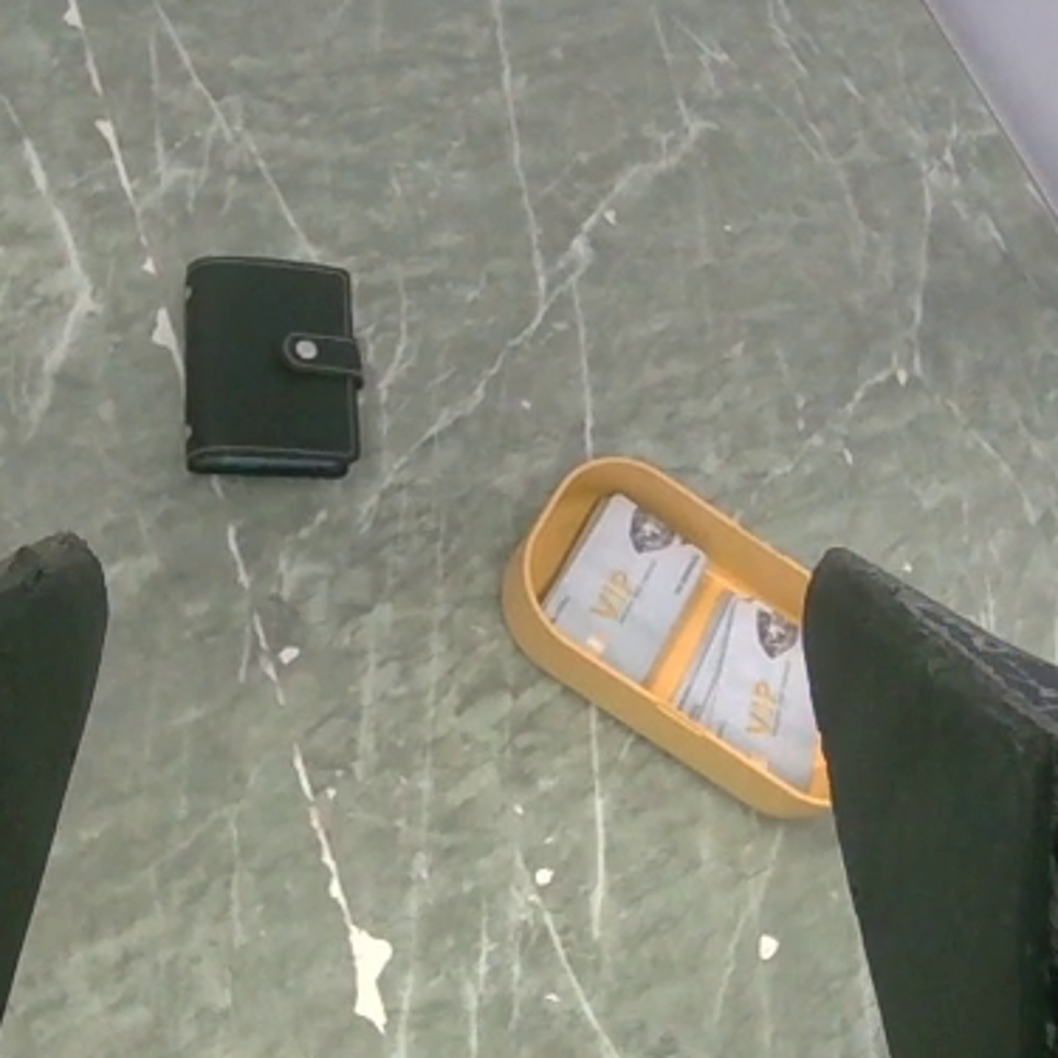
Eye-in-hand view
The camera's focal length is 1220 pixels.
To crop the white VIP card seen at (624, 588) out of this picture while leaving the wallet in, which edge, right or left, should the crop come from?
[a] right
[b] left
[a]
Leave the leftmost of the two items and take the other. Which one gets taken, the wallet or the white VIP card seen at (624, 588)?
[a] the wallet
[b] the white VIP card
[b]
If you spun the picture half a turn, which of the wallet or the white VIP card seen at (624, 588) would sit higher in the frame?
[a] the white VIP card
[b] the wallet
[a]
